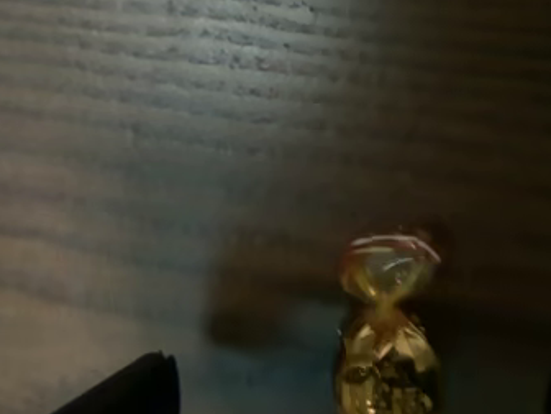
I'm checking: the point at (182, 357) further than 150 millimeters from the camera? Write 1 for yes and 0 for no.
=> 0
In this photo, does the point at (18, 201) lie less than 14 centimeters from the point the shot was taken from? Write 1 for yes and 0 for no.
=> 1
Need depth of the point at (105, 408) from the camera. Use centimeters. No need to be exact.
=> 8 centimeters
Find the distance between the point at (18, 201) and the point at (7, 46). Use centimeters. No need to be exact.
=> 3 centimeters
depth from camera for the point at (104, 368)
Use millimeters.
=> 121 millimeters
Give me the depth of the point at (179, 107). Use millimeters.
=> 99 millimeters
